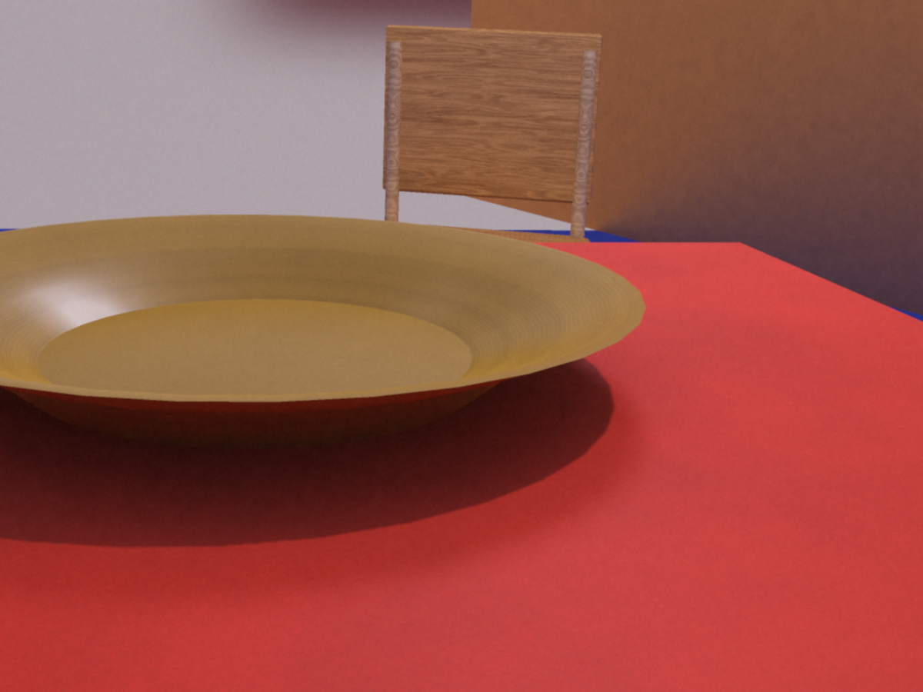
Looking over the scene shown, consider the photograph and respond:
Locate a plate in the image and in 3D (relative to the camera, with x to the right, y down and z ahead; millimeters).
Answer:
[286, 324], at (-40, -5, 262)

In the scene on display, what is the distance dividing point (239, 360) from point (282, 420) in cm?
5.1

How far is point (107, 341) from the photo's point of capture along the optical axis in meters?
0.24

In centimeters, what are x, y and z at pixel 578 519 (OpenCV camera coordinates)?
(1.8, 2.7, 17.4)

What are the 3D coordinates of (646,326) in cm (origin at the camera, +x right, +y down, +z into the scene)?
(4.7, -0.5, 29.0)

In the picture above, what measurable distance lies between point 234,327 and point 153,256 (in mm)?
44

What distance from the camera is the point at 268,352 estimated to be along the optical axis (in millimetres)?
239

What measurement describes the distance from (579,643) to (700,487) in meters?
0.06

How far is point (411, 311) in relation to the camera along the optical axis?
0.28 meters

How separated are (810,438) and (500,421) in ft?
0.19

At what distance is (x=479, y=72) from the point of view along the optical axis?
2203mm

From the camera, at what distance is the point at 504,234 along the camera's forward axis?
2.25 meters

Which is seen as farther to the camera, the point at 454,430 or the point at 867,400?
the point at 867,400

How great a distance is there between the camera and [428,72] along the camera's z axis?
2222mm

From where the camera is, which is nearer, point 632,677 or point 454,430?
point 632,677

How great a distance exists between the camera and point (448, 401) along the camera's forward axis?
0.20m

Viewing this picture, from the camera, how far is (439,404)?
0.661 ft

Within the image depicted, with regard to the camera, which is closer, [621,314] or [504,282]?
[621,314]
